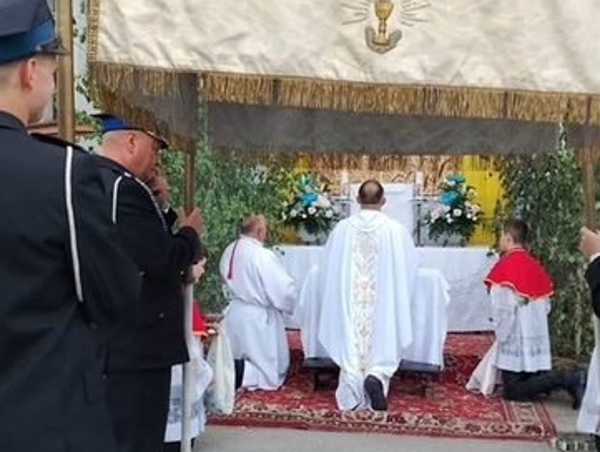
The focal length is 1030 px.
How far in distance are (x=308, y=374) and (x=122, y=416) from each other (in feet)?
19.4

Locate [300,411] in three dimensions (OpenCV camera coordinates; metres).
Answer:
(0.00, 1.53, 8.52)

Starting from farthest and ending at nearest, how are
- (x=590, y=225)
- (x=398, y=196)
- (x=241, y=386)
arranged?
1. (x=398, y=196)
2. (x=241, y=386)
3. (x=590, y=225)

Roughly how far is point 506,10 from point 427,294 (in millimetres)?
5682

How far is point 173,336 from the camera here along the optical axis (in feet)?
14.6

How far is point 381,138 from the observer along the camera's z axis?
532cm

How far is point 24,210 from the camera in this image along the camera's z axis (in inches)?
98.5

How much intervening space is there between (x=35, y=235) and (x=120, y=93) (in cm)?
178

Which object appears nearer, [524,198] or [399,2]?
[399,2]

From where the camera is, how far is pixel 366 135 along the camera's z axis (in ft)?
17.4

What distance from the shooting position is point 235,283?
366 inches

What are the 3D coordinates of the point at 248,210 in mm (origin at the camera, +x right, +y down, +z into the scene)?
(-515, -158, 10334)

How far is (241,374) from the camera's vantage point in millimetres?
9518

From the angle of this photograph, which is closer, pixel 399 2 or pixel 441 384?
pixel 399 2

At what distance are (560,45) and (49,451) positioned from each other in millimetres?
2284

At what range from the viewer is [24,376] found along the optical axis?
2.54 metres

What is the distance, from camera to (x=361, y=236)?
29.4ft

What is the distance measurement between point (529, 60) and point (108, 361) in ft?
6.92

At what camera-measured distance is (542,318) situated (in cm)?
878

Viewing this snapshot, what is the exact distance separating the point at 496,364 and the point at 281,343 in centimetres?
195

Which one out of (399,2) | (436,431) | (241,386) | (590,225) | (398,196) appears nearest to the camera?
(399,2)

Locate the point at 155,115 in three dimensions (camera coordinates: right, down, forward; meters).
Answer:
(-0.65, -0.50, 4.65)

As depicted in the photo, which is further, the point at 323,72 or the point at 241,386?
the point at 241,386
